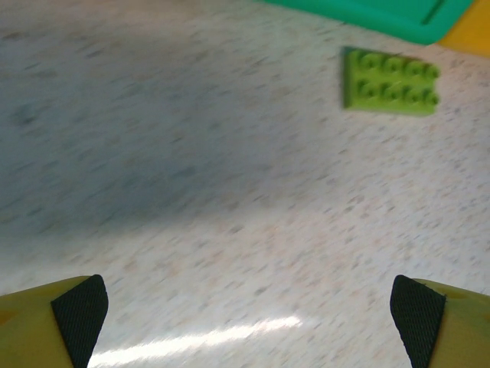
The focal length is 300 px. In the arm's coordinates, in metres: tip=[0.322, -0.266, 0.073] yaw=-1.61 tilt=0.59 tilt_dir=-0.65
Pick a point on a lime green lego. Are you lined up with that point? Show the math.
Lime green lego: at (383, 82)
Spot straight below the gripper: (206, 251)
Error right in the picture ≈ 0.099 m
Error up in the picture ≈ 0.093 m
Picture right, in the arm's axes = (cos(yaw), sin(yaw)) = (cos(-1.61), sin(-1.61)) = (-0.039, -0.999)
Picture up, in the arm's axes = (-sin(yaw), cos(yaw)) = (0.999, -0.039)
Move = error right × picture right + error up × picture up = 0.099 × (-0.039, -0.999) + 0.093 × (0.999, -0.039) = (0.089, -0.103) m
New position = tip + move = (0.322, -0.266) + (0.089, -0.103) = (0.411, -0.369) m
Length of the move = √(0.089² + (-0.103)²) = 0.136 m
Lined up (within 0.02 m)? 0.136 ≥ 0.02, so no
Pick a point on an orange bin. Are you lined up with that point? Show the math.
Orange bin: at (468, 36)
Spot straight below the gripper: (206, 251)
Error right in the picture ≈ 0.130 m
Error up in the picture ≈ 0.112 m
Picture right, in the arm's axes = (cos(yaw), sin(yaw)) = (cos(-1.61), sin(-1.61)) = (-0.039, -0.999)
Picture up, in the arm's axes = (-sin(yaw), cos(yaw)) = (0.999, -0.039)
Move = error right × picture right + error up × picture up = 0.130 × (-0.039, -0.999) + 0.112 × (0.999, -0.039) = (0.107, -0.134) m
New position = tip + move = (0.322, -0.266) + (0.107, -0.134) = (0.429, -0.400) m
Length of the move = √(0.107² + (-0.134)²) = 0.171 m
Lined up (within 0.02 m)? 0.171 ≥ 0.02, so no
